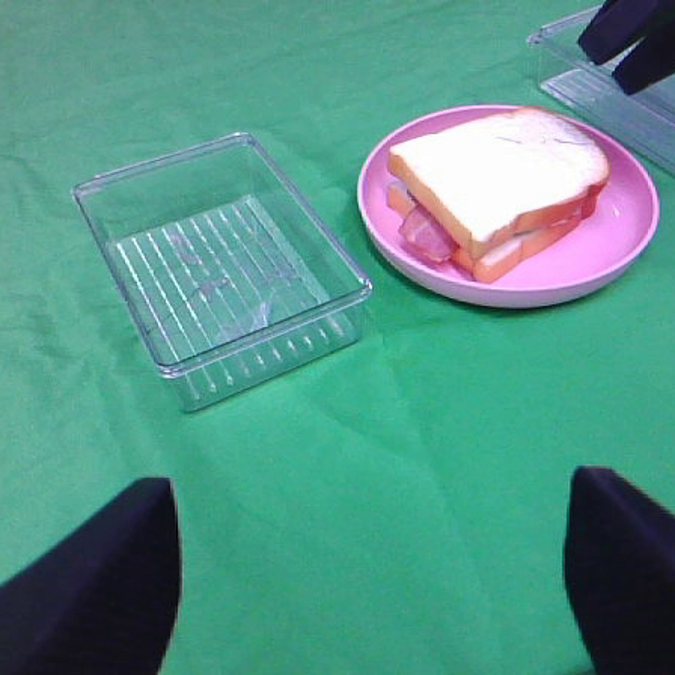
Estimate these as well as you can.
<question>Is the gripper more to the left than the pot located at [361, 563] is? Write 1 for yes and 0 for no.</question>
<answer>pot not visible</answer>
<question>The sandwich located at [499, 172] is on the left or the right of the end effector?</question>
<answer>right</answer>
